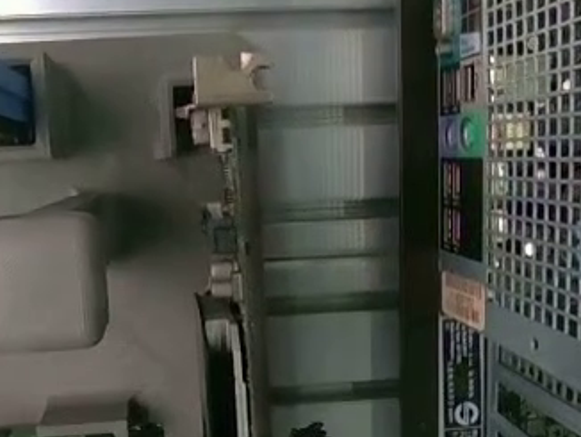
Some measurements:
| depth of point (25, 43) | 268 millimetres. |
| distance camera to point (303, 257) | 303 millimetres. |
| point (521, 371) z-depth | 264 millimetres. |
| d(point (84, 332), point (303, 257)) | 164 millimetres. |
